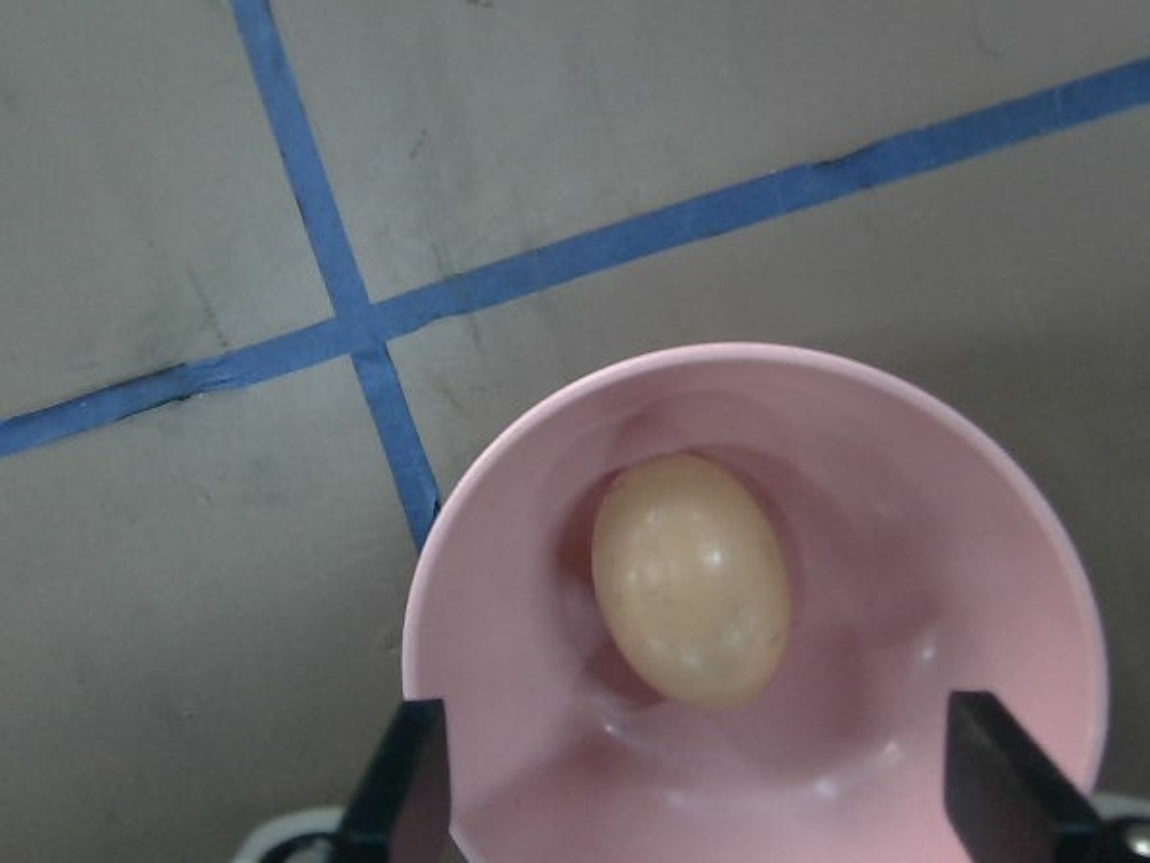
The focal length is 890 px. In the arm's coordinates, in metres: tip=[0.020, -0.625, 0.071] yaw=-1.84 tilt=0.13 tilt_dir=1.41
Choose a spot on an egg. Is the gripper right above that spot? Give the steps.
Egg: pixel (686, 559)
Where the gripper would land: (698, 652)
Gap right in the picture: about -0.003 m
Gap up in the picture: about 0.020 m
Picture right, in the arm's axes = (cos(yaw), sin(yaw)) = (cos(-1.84), sin(-1.84)) = (-0.266, -0.964)
Picture up, in the arm's axes = (-sin(yaw), cos(yaw)) = (0.964, -0.266)
Move = gap right * picture right + gap up * picture up = -0.003 * (-0.266, -0.964) + 0.020 * (0.964, -0.266) = (0.020, -0.002) m
New position = tip + move = (0.020, -0.625) + (0.020, -0.002) = (0.040, -0.627) m
Length of the move = sqrt(0.020^2 + (-0.002)^2) = 0.02010 m
Lined up (within 0.02 m)? 0.02010 >= 0.02, so no
